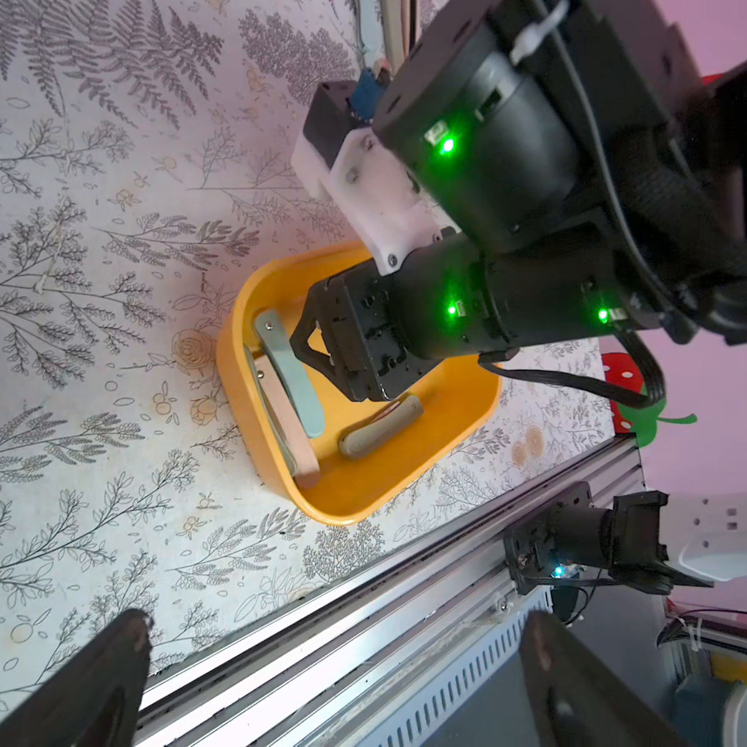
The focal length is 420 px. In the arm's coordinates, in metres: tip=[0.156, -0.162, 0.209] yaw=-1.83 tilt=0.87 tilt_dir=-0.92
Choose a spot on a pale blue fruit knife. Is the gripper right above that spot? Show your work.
Pale blue fruit knife: at (289, 375)
Going straight down, the gripper lands at: (150, 527)
Offset right in the picture ≈ 0.087 m
Offset up in the picture ≈ 0.097 m
Picture right, in the arm's axes = (cos(yaw), sin(yaw)) = (cos(-1.83), sin(-1.83)) = (-0.256, -0.967)
Picture up, in the arm's axes = (-sin(yaw), cos(yaw)) = (0.967, -0.256)
Move = offset right * picture right + offset up * picture up = 0.087 * (-0.256, -0.967) + 0.097 * (0.967, -0.256) = (0.072, -0.109) m
New position = tip + move = (0.156, -0.162) + (0.072, -0.109) = (0.228, -0.271) m
Distance to move = sqrt(0.072^2 + (-0.109)^2) = 0.131 m
Lined up (within 0.02 m)? 0.131 >= 0.02, so no
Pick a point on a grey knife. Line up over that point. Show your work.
Grey knife: at (381, 427)
Going straight down, the gripper lands at: (150, 527)
Offset right in the picture ≈ 0.178 m
Offset up in the picture ≈ 0.065 m
Picture right, in the arm's axes = (cos(yaw), sin(yaw)) = (cos(-1.83), sin(-1.83)) = (-0.256, -0.967)
Picture up, in the arm's axes = (-sin(yaw), cos(yaw)) = (0.967, -0.256)
Move = offset right * picture right + offset up * picture up = 0.178 * (-0.256, -0.967) + 0.065 * (0.967, -0.256) = (0.017, -0.189) m
New position = tip + move = (0.156, -0.162) + (0.017, -0.189) = (0.173, -0.351) m
Distance to move = sqrt(0.017^2 + (-0.189)^2) = 0.190 m
Lined up to begin with (within 0.02 m)? 0.190 >= 0.02, so no
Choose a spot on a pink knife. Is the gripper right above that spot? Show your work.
Pink knife: at (297, 446)
Going straight down, the gripper lands at: (150, 527)
Offset right in the picture ≈ 0.096 m
Offset up in the picture ≈ 0.048 m
Picture right, in the arm's axes = (cos(yaw), sin(yaw)) = (cos(-1.83), sin(-1.83)) = (-0.256, -0.967)
Picture up, in the arm's axes = (-sin(yaw), cos(yaw)) = (0.967, -0.256)
Move = offset right * picture right + offset up * picture up = 0.096 * (-0.256, -0.967) + 0.048 * (0.967, -0.256) = (0.022, -0.105) m
New position = tip + move = (0.156, -0.162) + (0.022, -0.105) = (0.178, -0.267) m
Distance to move = sqrt(0.022^2 + (-0.105)^2) = 0.107 m
Lined up (within 0.02 m)? 0.107 >= 0.02, so no
